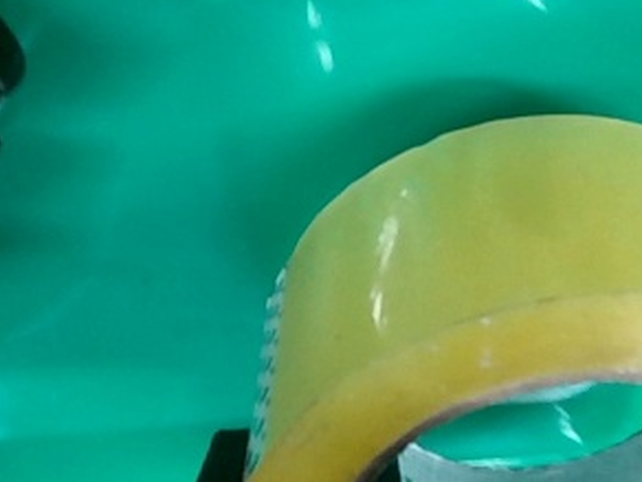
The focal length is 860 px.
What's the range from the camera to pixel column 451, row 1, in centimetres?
16.0 cm
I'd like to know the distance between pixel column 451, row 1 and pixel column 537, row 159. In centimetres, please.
4.5 cm
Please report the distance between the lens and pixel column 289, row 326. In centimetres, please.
14.2 cm
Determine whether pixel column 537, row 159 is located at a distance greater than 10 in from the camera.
No
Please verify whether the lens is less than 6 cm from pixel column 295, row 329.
No
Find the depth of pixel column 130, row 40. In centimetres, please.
15.9 cm
